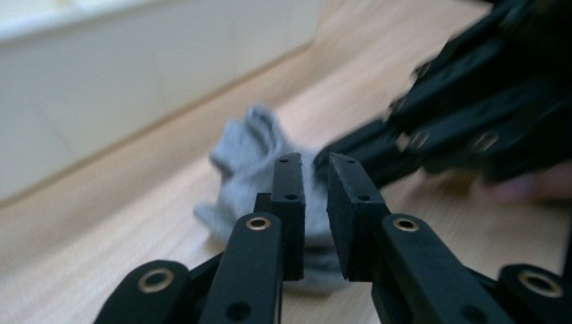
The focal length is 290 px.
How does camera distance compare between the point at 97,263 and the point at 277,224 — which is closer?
the point at 277,224

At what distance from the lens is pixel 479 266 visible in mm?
140

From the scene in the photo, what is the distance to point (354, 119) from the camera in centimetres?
20.6

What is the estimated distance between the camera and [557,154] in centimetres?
9.2

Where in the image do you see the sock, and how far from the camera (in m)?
(246, 155), 0.119 m

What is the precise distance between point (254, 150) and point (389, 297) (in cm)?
7.5

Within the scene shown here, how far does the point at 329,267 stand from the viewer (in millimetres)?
107

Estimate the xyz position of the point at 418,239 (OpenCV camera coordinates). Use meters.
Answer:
(0.029, 0.017, 0.063)

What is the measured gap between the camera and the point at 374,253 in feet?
0.242

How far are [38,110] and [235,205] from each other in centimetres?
10.2

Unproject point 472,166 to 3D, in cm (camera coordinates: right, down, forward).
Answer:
(6.6, 0.2, 10.2)

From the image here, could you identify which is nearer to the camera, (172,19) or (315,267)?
(315,267)

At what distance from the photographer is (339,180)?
0.280 feet

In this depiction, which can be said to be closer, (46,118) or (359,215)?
(359,215)

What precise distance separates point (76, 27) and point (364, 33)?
0.259 metres

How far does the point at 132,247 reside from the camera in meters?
0.134

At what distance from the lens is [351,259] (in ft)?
0.251

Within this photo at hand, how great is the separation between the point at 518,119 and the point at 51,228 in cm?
19.7
